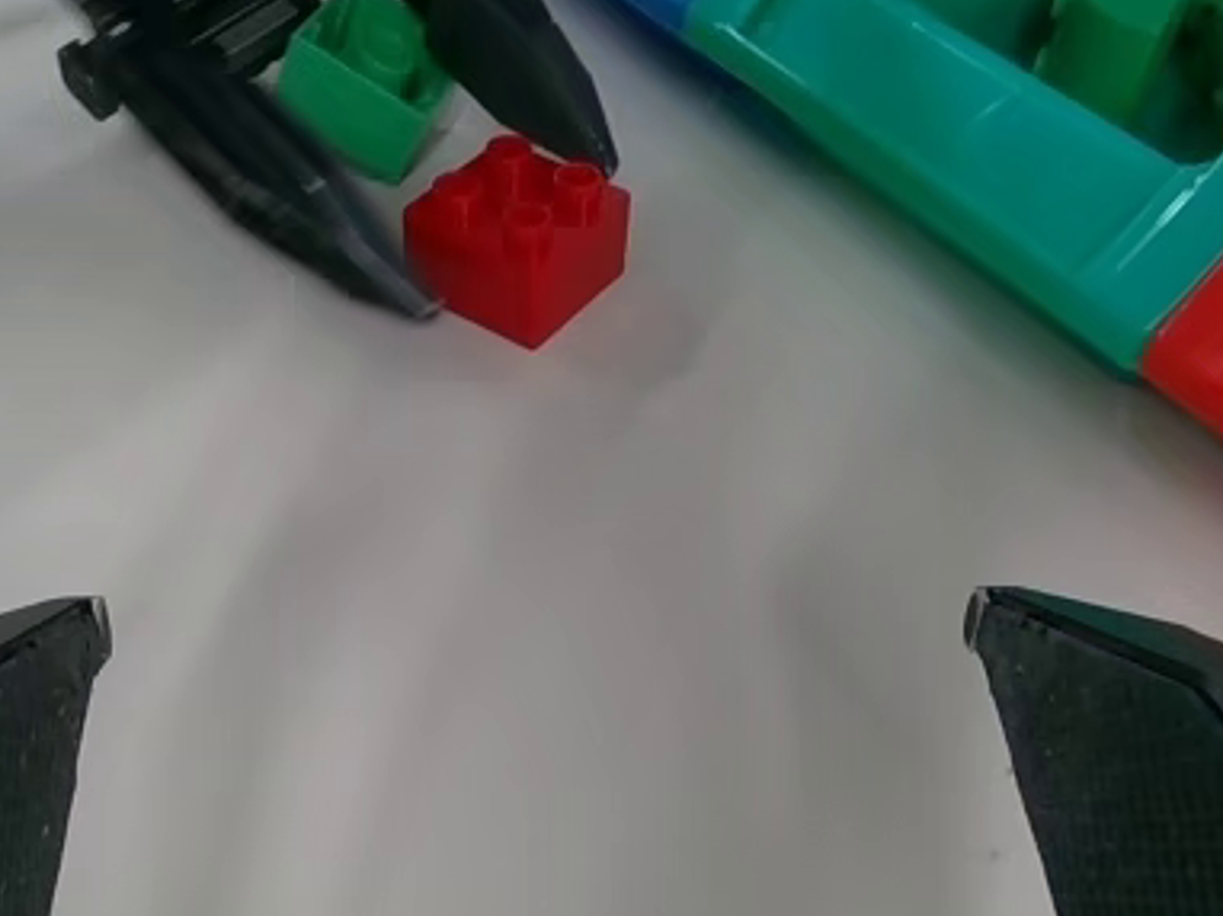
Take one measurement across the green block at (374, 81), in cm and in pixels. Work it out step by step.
Actual span ~ 3.4 cm
Edges: (309, 23), (436, 136)
Apparent span = sqrt((436 - 309)**2 + (136 - 23)**2) = 170 px
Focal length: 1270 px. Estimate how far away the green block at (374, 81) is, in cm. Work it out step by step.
Distance = focal length * actual span / apparent span = 1270 * 3.4 / 170 = 25.4 cm
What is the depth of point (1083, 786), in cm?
8.7
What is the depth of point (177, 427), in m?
0.240
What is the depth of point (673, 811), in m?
0.183
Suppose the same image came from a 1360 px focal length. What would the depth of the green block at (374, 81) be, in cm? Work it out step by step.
Distance = focal length * actual span / apparent span = 1360 * 3.4 / 170 = 27.2 cm
